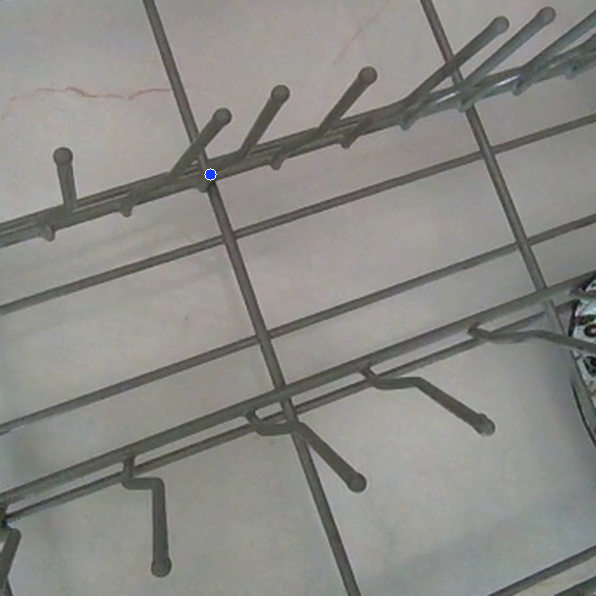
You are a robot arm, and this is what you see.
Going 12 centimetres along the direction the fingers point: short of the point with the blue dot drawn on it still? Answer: yes
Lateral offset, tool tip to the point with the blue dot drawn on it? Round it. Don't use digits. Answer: left: three centimetres
